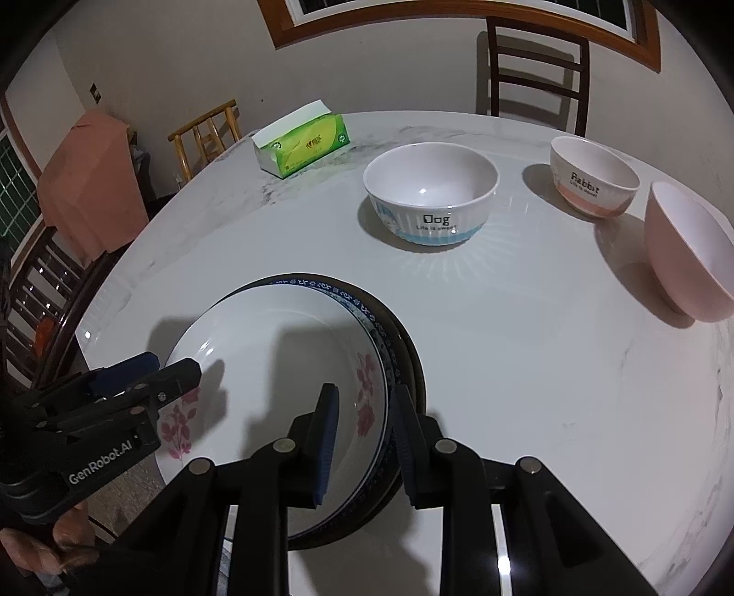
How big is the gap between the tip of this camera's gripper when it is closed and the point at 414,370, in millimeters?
41

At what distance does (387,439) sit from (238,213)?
1.192ft

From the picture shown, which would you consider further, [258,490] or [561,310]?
[561,310]

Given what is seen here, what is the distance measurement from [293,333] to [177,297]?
20.1 cm

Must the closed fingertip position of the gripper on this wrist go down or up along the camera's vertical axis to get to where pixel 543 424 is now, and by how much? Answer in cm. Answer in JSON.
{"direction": "down", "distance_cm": 3.2}

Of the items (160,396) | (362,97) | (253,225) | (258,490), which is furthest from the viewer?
(362,97)

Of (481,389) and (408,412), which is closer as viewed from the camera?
(408,412)

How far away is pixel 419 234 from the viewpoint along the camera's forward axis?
0.205 metres

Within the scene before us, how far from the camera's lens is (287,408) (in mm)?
180

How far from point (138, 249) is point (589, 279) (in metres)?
0.692

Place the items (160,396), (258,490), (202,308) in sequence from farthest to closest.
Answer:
(202,308) → (160,396) → (258,490)

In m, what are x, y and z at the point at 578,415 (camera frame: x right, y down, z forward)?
(0.143, 0.065, 0.138)

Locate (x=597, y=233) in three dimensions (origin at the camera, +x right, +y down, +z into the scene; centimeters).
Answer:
(24.6, -8.7, 20.8)

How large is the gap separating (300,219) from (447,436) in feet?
0.881

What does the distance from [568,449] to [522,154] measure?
377 mm

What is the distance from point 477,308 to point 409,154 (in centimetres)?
16.0

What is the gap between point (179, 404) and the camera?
0.569 feet

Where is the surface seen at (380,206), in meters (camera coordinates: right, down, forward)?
(0.013, -0.084, 0.204)

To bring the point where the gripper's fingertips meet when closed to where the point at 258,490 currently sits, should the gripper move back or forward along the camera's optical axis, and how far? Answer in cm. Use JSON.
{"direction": "back", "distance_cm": 7.2}

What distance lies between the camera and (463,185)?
23.8cm

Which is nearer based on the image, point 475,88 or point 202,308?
point 202,308

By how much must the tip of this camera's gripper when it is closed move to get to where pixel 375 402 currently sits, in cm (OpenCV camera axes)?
(0.6, 0.8, 1.5)

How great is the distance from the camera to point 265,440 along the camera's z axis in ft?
0.558

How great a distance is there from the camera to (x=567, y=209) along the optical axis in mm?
233

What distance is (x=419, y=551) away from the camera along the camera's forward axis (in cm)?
12.0

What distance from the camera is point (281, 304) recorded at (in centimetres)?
19.7

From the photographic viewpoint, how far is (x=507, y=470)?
0.065m
